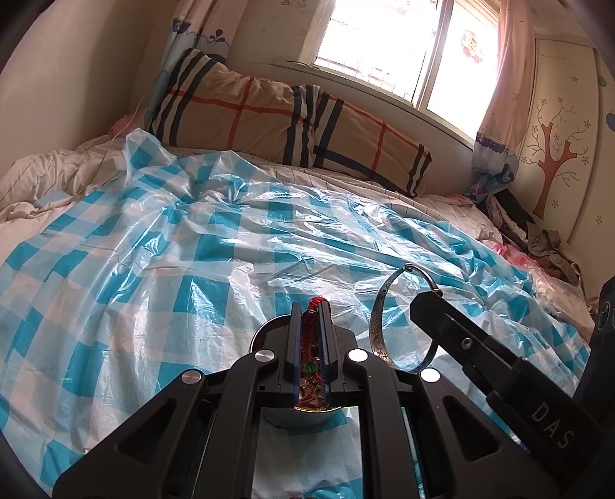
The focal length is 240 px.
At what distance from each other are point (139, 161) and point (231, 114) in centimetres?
36.0

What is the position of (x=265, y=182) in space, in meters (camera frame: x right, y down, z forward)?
(-0.113, -0.190, 0.641)

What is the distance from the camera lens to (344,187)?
761 millimetres

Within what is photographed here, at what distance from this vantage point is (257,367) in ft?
0.23

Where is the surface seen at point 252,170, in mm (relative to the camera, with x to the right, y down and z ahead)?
(-146, -221, 621)

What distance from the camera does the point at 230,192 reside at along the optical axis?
0.55 m

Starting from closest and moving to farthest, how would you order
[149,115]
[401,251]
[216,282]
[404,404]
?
1. [404,404]
2. [216,282]
3. [401,251]
4. [149,115]

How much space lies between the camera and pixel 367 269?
0.36m

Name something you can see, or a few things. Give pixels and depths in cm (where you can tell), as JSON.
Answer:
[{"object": "window", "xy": [388, 46]}, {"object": "plastic sheet", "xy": [162, 261], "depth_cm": 26.7}, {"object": "pillow", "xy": [269, 123], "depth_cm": 73.8}, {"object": "bangle", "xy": [388, 330]}]

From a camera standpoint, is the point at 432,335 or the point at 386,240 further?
the point at 386,240

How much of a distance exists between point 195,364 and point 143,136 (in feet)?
2.06

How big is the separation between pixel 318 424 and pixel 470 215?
3.823ft

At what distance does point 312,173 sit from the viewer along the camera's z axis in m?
0.76

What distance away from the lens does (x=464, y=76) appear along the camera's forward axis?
883mm

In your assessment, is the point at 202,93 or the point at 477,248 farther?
the point at 202,93

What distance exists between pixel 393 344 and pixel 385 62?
1.41 meters

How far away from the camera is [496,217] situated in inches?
38.46

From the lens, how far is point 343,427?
0.540 ft
